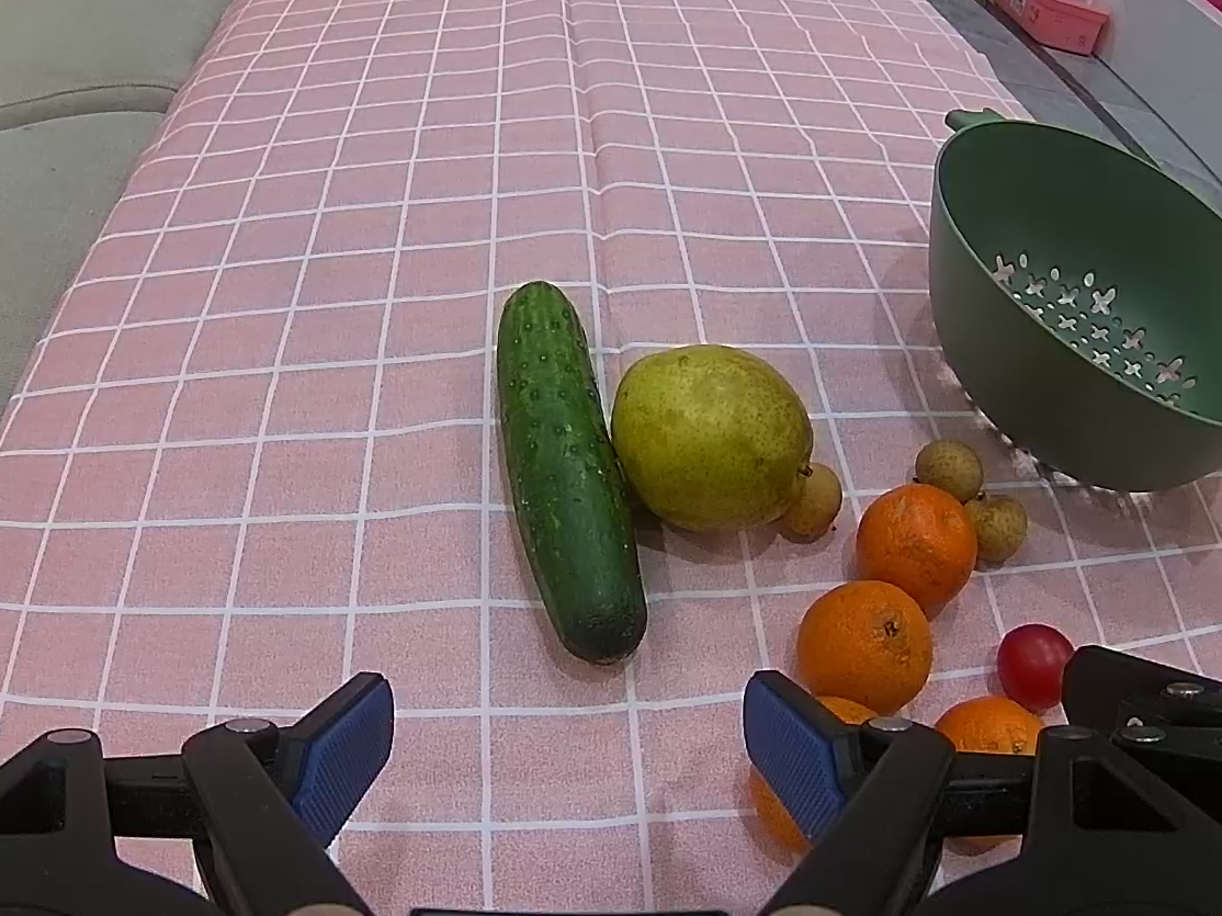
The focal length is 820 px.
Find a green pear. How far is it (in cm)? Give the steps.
Location: (712, 436)
Edges: (613, 445), (811, 430)
Span in the image = √((811 - 613)² + (445 - 430)²) = 199 px
Real span ≈ 6.5 cm
Distance = focal length × real span / span in the image = 820 × 6.5 / 199 = 26.8 cm
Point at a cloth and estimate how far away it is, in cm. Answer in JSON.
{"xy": [509, 89], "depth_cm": 47.7}
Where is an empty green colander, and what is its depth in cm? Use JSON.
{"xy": [1221, 242], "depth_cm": 30.0}
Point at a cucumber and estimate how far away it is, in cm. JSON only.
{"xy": [568, 472], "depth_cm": 26.4}
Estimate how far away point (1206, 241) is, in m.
0.308
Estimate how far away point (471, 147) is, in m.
0.436
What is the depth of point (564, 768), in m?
0.244
